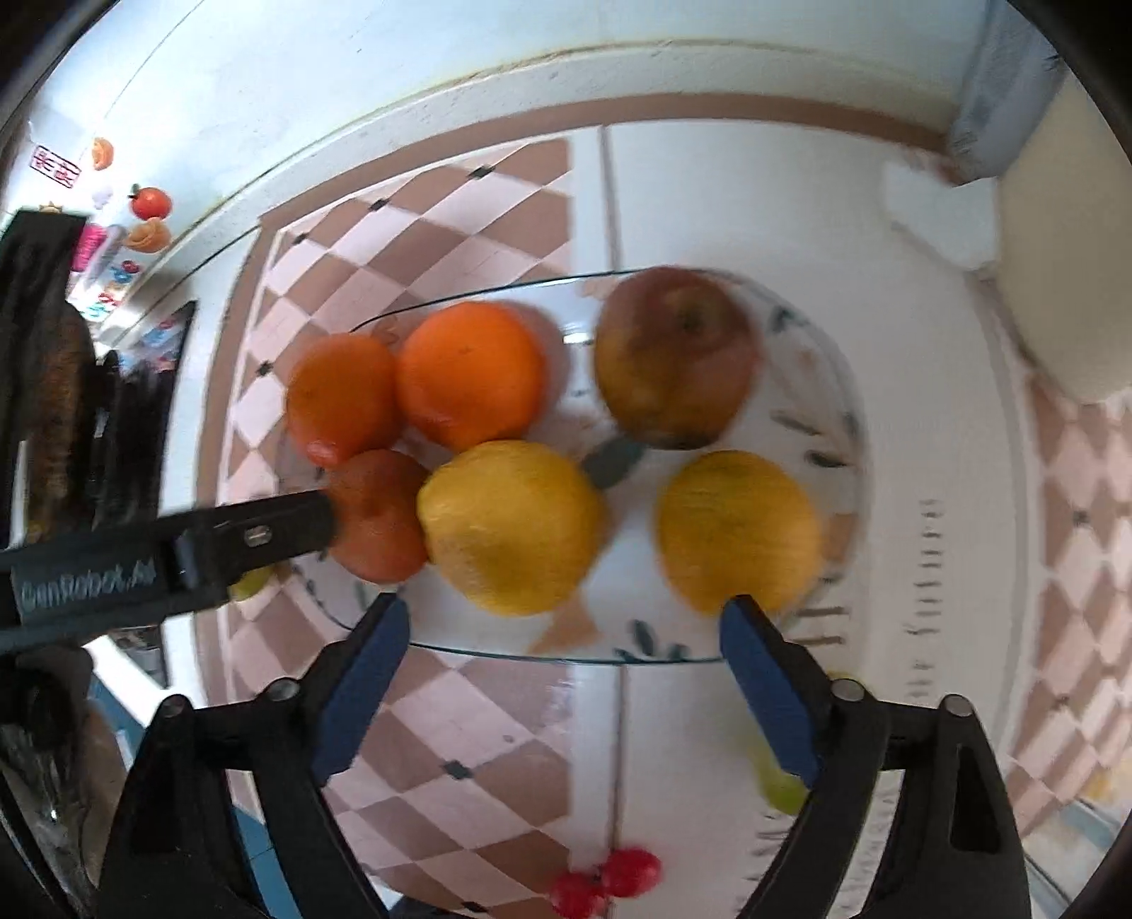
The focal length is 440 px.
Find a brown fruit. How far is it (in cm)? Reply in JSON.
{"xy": [678, 352], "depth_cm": 12.6}
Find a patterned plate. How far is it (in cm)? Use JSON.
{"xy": [799, 419], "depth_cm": 16.0}
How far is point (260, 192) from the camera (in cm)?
26.1
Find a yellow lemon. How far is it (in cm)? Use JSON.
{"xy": [513, 518], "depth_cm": 12.8}
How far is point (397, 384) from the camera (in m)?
0.17
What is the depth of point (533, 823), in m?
0.17
